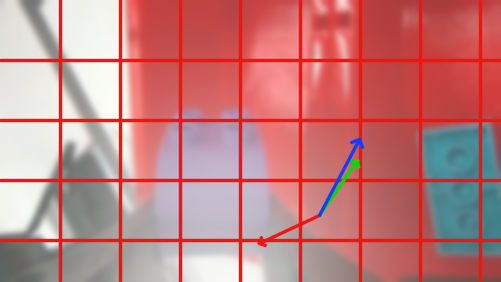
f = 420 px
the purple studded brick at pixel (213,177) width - 33mm
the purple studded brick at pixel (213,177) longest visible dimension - 49mm
